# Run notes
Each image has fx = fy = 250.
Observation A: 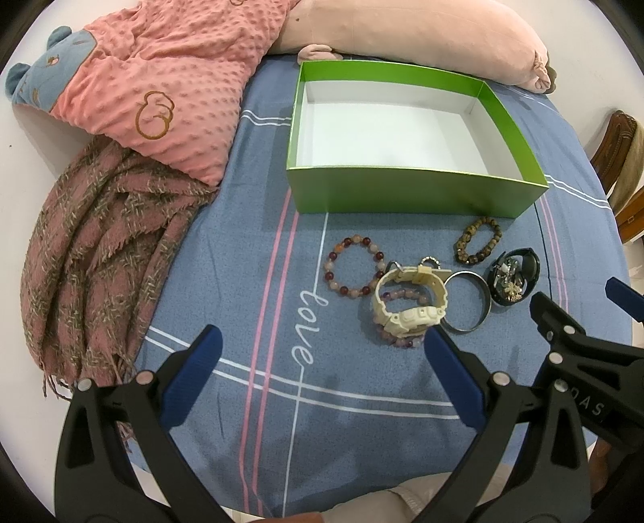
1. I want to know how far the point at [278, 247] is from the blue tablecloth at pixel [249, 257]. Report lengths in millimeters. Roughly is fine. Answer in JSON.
{"estimate_mm": 31}
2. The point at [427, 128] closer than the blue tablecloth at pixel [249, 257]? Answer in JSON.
{"estimate": false}
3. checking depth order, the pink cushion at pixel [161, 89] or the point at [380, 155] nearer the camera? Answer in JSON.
{"estimate": "pink cushion at pixel [161, 89]"}
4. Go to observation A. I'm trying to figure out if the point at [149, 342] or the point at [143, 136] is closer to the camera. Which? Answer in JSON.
{"estimate": "point at [143, 136]"}
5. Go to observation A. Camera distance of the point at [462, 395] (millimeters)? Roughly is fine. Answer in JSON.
{"estimate_mm": 69}
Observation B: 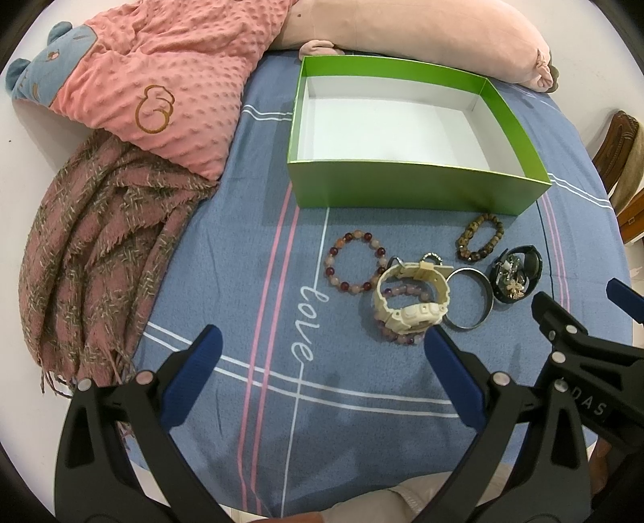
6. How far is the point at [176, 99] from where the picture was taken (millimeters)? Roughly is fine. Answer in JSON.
{"estimate_mm": 193}
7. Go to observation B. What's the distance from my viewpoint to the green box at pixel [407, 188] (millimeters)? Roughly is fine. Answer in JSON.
{"estimate_mm": 212}
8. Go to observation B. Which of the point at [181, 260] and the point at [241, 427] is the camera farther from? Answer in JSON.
{"estimate": "point at [181, 260]"}
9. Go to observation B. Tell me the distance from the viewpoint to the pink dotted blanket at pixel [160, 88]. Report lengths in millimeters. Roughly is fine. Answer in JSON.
{"estimate_mm": 174}
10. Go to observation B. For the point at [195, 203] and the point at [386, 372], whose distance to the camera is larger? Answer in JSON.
{"estimate": "point at [195, 203]"}
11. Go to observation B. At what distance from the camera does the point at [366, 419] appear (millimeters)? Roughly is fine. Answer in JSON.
{"estimate_mm": 181}
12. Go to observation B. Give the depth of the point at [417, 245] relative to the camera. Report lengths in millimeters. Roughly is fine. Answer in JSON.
{"estimate_mm": 233}
